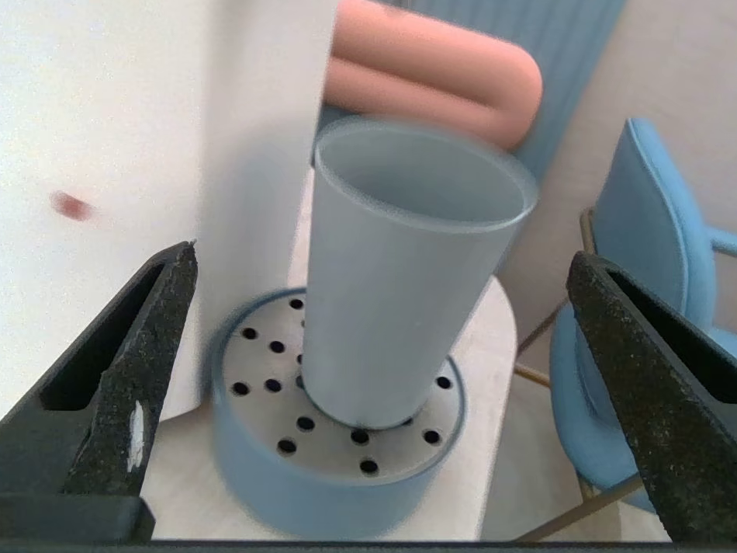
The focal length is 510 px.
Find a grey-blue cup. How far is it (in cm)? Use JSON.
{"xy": [425, 198], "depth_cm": 23.0}
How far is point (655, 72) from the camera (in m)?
1.088
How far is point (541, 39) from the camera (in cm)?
115.4
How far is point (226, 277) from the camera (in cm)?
24.5
